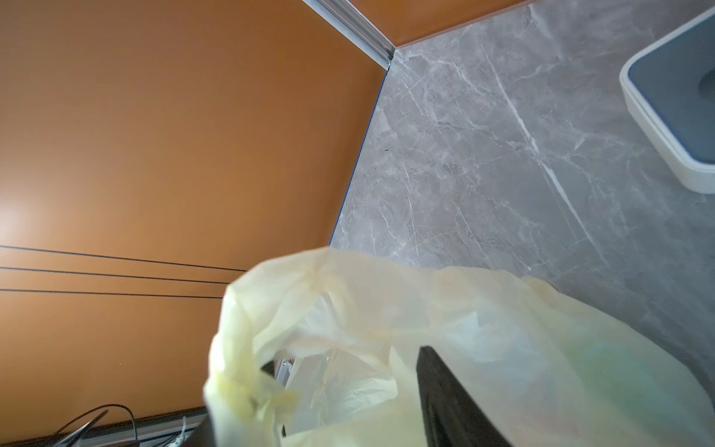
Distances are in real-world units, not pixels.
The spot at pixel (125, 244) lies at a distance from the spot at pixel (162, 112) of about 252 mm.
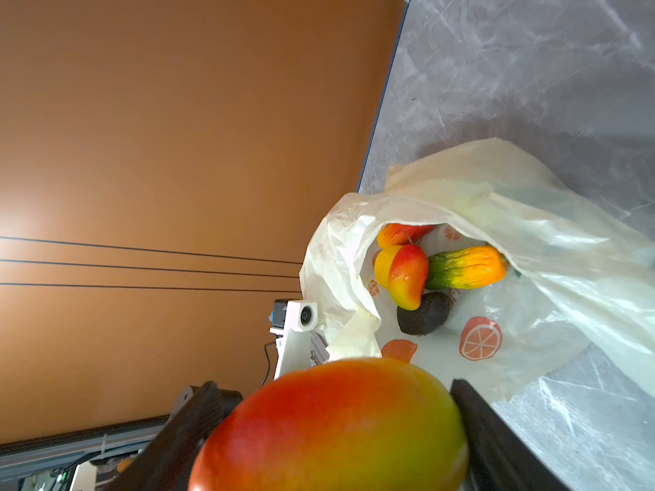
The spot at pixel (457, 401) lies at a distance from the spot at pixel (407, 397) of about 23 mm.
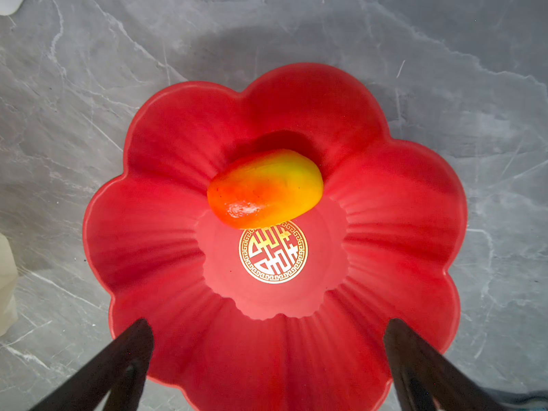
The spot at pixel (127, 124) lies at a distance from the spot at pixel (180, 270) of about 122 mm.
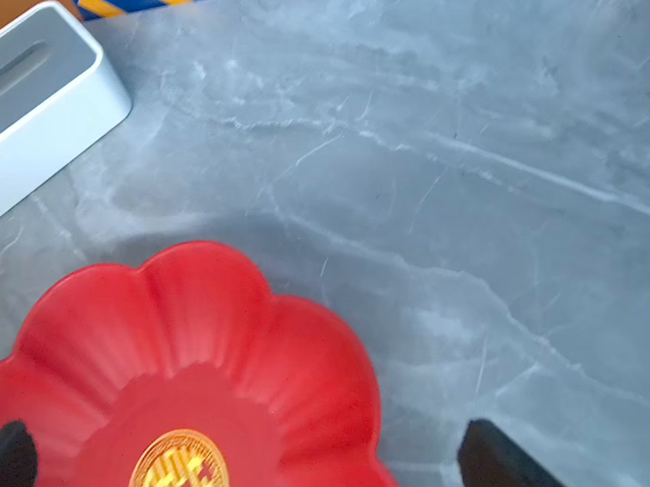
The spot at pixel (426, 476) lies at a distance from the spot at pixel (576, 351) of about 109 mm.
